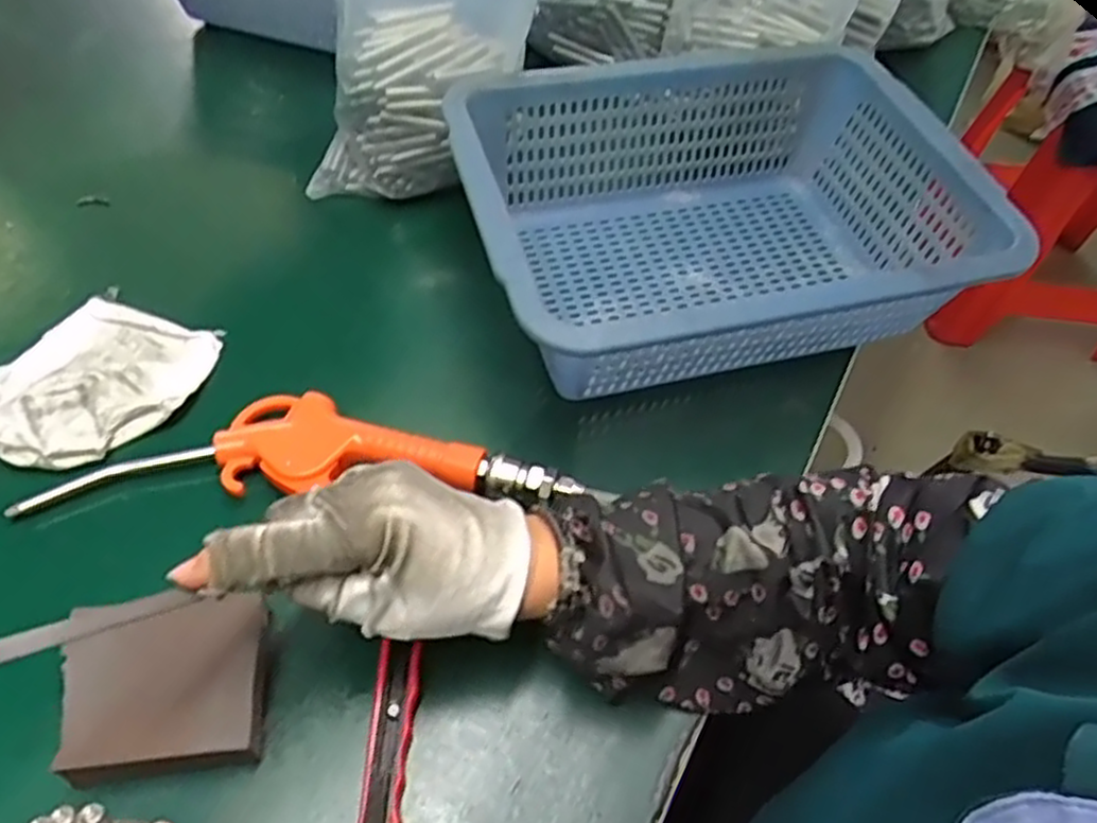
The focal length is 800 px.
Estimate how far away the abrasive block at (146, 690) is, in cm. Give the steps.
Edges: (63, 690), (266, 690)
Actual size ≈ 8.5 cm
Apparent size = 266 - 63 = 203 px
Distance = focal length × actual size / apparent size = 800 × 8.5 / 203 = 33.5 cm
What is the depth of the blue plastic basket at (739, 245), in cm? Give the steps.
Edges: (490, 267), (984, 166)
Actual size ≈ 31.9 cm
Apparent size = √((984 - 490)² + (267 - 166)²) = 504 px
Distance = focal length × actual size / apparent size = 800 × 31.9 / 504 = 50.6 cm
